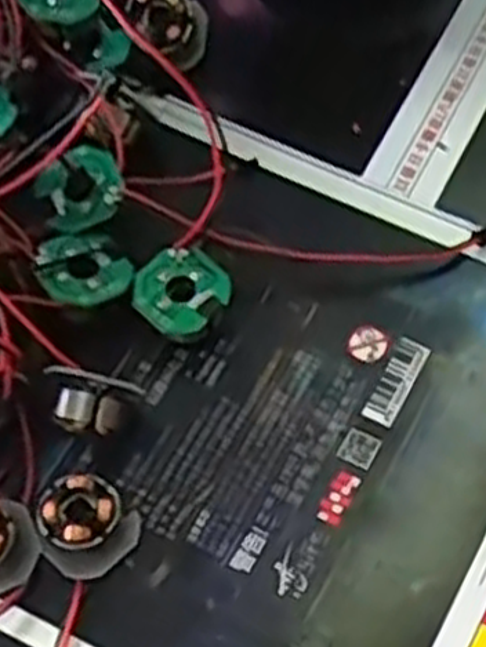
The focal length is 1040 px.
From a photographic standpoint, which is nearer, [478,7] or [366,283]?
[366,283]

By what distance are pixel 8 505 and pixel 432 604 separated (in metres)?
0.093

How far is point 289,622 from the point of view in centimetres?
21.1

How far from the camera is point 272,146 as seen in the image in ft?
0.888

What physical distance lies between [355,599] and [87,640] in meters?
0.056

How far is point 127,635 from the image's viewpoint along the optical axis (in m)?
0.213

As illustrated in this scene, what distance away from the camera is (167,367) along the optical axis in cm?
24.4

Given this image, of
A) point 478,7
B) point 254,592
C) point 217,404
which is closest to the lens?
point 254,592

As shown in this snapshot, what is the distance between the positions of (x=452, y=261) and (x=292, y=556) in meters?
0.083

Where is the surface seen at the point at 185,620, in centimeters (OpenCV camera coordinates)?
(-1.2, 6.2, 21.3)

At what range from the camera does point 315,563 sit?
0.217m

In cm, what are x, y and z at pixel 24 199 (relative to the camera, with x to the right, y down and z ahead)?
(-4.9, -2.7, 25.2)

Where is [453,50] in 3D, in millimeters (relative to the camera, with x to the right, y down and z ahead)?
(57, -72, 287)

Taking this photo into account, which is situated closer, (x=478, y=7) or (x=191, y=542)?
(x=191, y=542)

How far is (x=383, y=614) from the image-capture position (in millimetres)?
210

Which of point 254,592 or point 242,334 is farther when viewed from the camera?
point 242,334

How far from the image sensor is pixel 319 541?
0.721 ft

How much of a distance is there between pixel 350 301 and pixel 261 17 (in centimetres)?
8.4

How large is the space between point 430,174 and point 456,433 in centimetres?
7.1

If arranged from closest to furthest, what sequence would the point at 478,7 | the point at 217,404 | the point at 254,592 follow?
the point at 254,592, the point at 217,404, the point at 478,7

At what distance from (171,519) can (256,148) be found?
0.099 meters

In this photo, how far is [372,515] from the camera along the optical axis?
0.222 meters

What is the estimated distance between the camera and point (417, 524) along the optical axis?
0.220m
